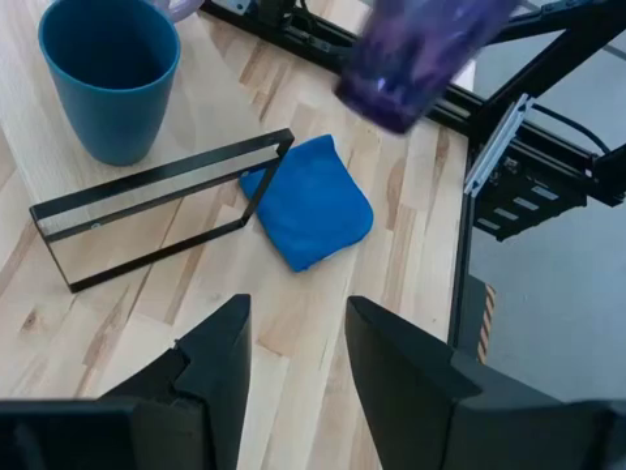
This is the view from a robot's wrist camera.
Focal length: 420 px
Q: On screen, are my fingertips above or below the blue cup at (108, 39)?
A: Below.
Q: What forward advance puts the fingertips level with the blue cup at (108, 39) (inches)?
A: 8.3 inches.
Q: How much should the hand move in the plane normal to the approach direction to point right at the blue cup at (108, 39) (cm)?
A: Left by 11.3 centimetres; up by 8.5 centimetres.
